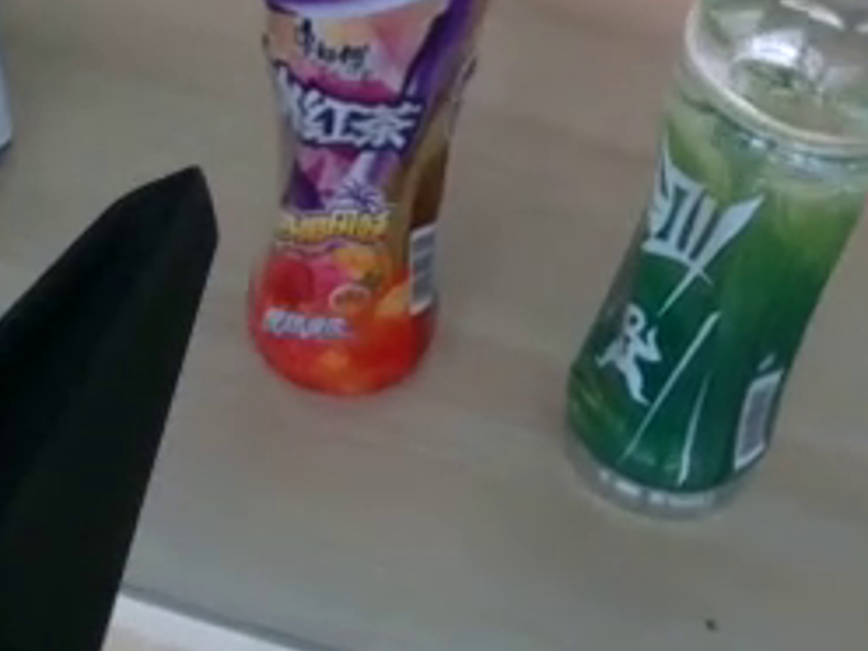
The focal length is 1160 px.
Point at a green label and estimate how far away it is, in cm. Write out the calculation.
Pixel: (680, 365)
Edge pixels: (614, 280), (796, 352)
Size in pixels = sqrt((796 - 614)**2 + (352 - 280)**2) = 196 px
True size ~ 5.7 cm
Distance = focal length * true size / size in pixels = 1160 * 5.7 / 196 = 33.7 cm
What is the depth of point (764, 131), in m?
0.283
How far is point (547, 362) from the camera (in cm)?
43.6
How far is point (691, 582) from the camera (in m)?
0.382
